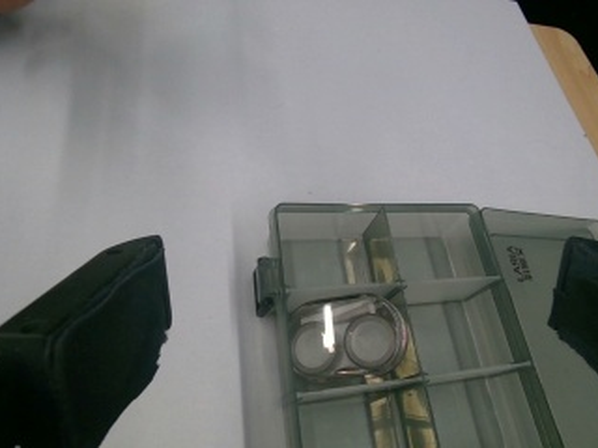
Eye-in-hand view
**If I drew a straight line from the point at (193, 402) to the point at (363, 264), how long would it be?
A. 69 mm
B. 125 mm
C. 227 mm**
B

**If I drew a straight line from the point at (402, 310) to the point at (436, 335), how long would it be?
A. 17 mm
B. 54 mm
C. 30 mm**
B

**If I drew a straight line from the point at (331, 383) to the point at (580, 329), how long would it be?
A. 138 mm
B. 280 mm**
A

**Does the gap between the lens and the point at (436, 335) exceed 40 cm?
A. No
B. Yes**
A

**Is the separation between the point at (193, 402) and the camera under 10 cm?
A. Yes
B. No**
B

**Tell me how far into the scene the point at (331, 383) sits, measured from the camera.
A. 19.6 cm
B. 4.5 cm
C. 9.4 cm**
A

